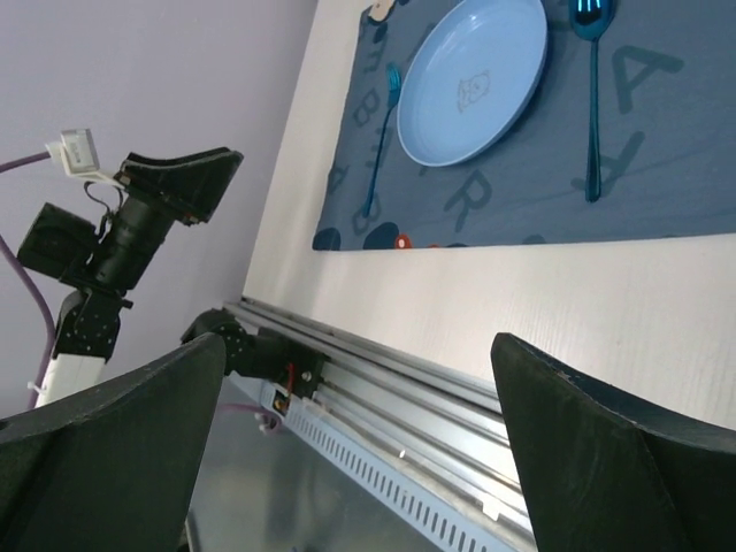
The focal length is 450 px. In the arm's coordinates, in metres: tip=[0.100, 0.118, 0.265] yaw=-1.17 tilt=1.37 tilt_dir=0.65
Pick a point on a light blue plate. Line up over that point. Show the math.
Light blue plate: at (474, 74)
Spot straight below the gripper: (648, 402)
Error right in the picture ~ -0.097 m
Error up in the picture ~ 0.363 m
Picture right, in the arm's axes = (cos(yaw), sin(yaw)) = (cos(-1.17), sin(-1.17)) = (0.390, -0.921)
Picture up, in the arm's axes = (-sin(yaw), cos(yaw)) = (0.921, 0.390)
Move = error right * picture right + error up * picture up = -0.097 * (0.390, -0.921) + 0.363 * (0.921, 0.390) = (0.296, 0.231) m
Target = tip + move = (0.100, 0.118) + (0.296, 0.231) = (0.396, 0.349) m
Length of the move = sqrt(0.296**2 + 0.231**2) = 0.375 m
Lined up to begin with (within 0.02 m)? 0.375 >= 0.02, so no
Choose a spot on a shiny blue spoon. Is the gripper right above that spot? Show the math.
Shiny blue spoon: at (591, 16)
Spot straight below the gripper: (648, 402)
Error right in the picture ~ 0.031 m (measured in the arm's xy plane; from this camera angle, the point appears left of the landing spot)
Error up in the picture ~ 0.320 m
Picture right, in the arm's axes = (cos(yaw), sin(yaw)) = (cos(-1.17), sin(-1.17)) = (0.390, -0.921)
Picture up, in the arm's axes = (-sin(yaw), cos(yaw)) = (0.921, 0.390)
Move = error right * picture right + error up * picture up = 0.031 * (0.390, -0.921) + 0.320 * (0.921, 0.390) = (0.307, 0.096) m
Target = tip + move = (0.100, 0.118) + (0.307, 0.096) = (0.407, 0.214) m
Length of the move = sqrt(0.307**2 + 0.096**2) = 0.322 m
Lined up (within 0.02 m)? 0.322 >= 0.02, so no
